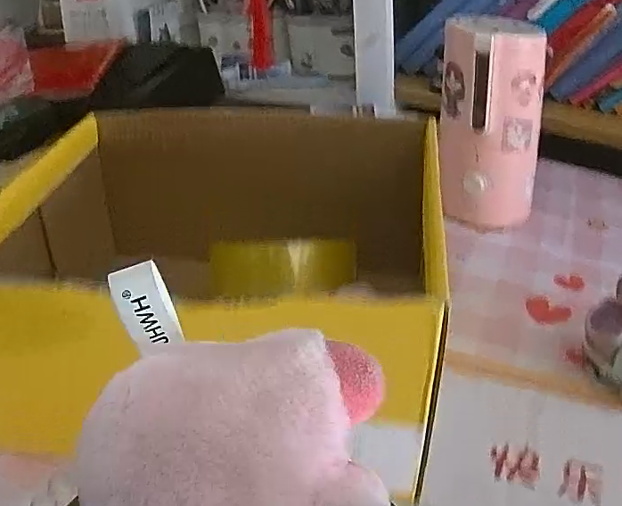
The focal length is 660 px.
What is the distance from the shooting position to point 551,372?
0.382 m

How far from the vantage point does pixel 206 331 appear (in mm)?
258

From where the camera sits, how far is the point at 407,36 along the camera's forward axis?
29.85 inches

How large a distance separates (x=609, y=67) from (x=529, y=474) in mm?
537

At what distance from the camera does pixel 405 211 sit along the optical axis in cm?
44.4

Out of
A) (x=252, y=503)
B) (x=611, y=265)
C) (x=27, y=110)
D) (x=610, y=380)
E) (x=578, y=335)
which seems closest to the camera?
(x=252, y=503)

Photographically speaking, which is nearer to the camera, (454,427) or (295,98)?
(454,427)

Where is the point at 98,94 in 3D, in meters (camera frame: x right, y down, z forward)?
(-0.245, -0.193, 0.745)

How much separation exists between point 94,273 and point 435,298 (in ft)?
0.961

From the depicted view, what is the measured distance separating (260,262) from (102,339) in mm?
127

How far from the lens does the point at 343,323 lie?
24.9 centimetres

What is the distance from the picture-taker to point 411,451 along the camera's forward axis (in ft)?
0.914

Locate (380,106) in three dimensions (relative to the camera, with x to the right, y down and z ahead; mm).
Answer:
(79, -165, 738)

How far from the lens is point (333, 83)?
0.883m

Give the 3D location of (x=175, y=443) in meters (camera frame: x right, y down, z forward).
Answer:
(-0.023, 0.033, 0.110)

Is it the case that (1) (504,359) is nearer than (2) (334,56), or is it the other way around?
(1) (504,359)

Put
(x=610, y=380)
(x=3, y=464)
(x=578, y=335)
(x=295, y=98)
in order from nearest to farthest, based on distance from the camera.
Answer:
(x=3, y=464) → (x=610, y=380) → (x=578, y=335) → (x=295, y=98)

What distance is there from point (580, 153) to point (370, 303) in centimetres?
53.3

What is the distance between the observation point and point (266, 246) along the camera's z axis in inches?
14.76

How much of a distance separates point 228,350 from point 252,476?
0.027 metres

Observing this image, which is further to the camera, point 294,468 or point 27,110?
point 27,110

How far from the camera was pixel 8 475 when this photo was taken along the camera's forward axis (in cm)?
31.0
